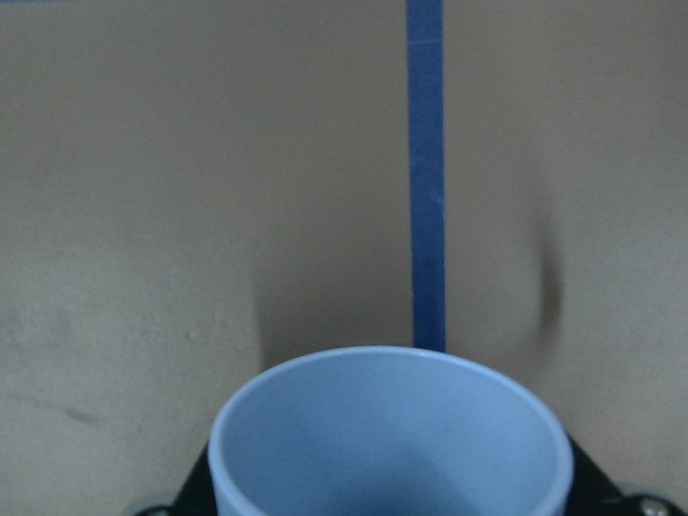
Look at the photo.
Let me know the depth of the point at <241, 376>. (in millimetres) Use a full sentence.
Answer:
Relative to the camera, the point at <241, 376> sits at a depth of 154 millimetres.
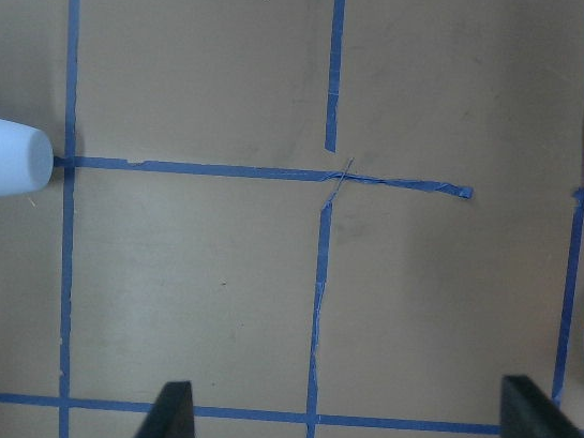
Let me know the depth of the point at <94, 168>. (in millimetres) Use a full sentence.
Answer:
Relative to the camera, the point at <94, 168> sits at a depth of 471 millimetres.
